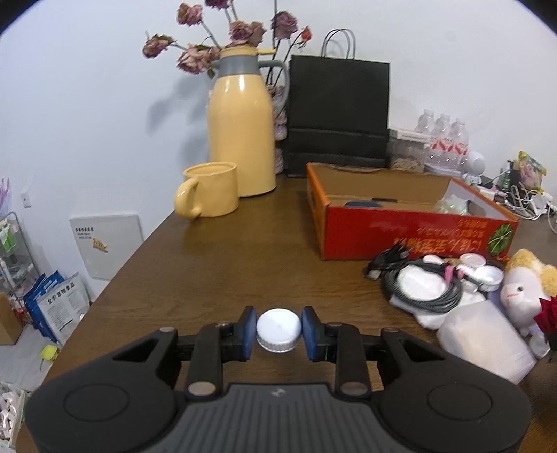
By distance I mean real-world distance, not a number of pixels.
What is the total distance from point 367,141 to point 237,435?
67.4 centimetres

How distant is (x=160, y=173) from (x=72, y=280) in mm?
805

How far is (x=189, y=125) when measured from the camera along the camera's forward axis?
701 millimetres

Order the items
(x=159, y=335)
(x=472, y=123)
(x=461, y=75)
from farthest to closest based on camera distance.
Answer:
(x=472, y=123), (x=461, y=75), (x=159, y=335)

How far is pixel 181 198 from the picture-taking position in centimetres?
37.1

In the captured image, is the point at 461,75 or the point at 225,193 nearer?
the point at 225,193

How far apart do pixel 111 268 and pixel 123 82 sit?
79.3 centimetres

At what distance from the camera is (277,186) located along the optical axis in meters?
0.580

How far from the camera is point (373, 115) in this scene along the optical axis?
552 mm

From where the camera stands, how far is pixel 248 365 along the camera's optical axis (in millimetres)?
190

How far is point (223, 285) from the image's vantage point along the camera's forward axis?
0.277 meters

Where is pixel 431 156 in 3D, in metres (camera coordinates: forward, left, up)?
(0.642, -0.460, 0.285)

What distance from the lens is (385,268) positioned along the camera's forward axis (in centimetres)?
27.1

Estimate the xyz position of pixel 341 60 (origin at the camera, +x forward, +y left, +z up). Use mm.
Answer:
(499, -154, 474)

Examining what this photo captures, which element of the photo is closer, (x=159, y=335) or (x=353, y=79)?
(x=159, y=335)

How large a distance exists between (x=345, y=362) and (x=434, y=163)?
0.775 meters

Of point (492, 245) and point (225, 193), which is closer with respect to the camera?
point (492, 245)

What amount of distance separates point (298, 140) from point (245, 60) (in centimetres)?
25.5

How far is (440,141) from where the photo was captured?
24.28 inches

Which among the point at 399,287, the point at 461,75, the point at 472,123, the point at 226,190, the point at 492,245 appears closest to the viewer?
the point at 399,287

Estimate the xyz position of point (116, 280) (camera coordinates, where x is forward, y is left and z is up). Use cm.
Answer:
(27.9, 20.6, -3.7)

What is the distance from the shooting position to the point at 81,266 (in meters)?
1.029

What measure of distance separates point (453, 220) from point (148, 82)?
0.894 metres
